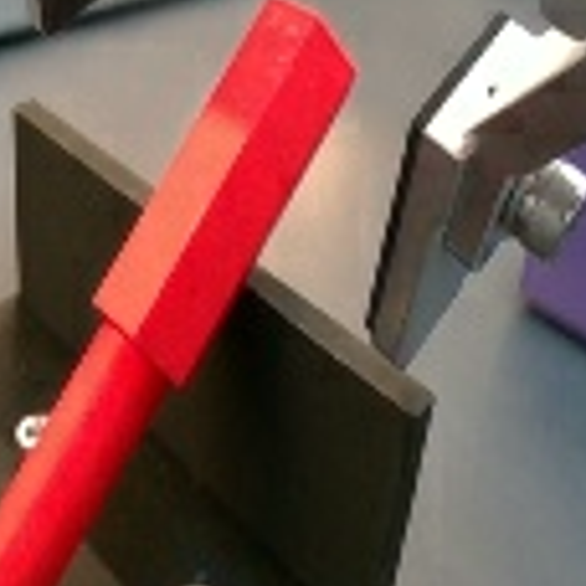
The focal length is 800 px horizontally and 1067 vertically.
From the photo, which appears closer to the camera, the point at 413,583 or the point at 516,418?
the point at 413,583

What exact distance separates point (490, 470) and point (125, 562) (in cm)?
9.6

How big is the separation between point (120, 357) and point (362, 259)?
0.472 feet

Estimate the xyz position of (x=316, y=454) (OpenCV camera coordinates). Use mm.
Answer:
(4, 23, 152)

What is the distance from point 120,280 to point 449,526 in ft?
0.31

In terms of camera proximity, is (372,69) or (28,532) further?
(372,69)

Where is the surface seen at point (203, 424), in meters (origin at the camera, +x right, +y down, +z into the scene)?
(-0.020, 0.021, 0.172)

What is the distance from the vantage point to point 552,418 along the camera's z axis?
0.23 m

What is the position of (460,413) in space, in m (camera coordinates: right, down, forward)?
(0.043, 0.024, 0.221)

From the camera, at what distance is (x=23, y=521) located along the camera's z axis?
132 millimetres

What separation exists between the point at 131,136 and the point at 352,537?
0.630 ft

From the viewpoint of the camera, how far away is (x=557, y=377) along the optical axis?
0.24m

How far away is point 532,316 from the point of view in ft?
0.86

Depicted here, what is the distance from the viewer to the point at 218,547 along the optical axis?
16.6 cm

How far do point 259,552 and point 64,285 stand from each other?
0.238 feet

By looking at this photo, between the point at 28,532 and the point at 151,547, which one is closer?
the point at 28,532

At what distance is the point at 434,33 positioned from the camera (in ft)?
1.46

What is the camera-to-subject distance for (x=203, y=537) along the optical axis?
16.7cm

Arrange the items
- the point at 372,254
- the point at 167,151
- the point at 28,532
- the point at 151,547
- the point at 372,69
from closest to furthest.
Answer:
the point at 28,532 → the point at 151,547 → the point at 372,254 → the point at 167,151 → the point at 372,69

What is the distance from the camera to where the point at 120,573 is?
15.6cm

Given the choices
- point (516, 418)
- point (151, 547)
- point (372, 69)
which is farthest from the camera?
point (372, 69)

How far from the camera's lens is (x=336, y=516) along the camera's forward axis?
0.499 feet

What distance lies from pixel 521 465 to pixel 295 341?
0.290ft
